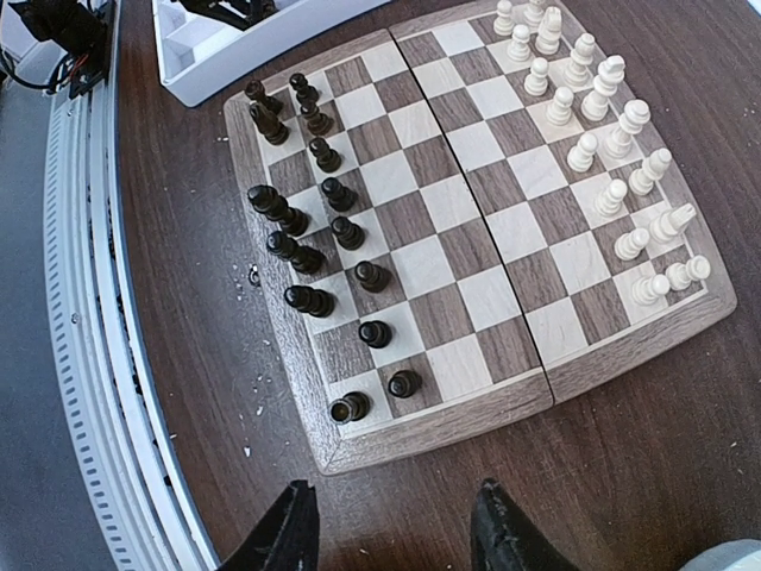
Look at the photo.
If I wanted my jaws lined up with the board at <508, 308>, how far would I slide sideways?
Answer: From here, 6.6 cm to the right.
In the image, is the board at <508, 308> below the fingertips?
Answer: No.
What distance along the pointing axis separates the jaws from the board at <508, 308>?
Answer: 13.1 cm more.
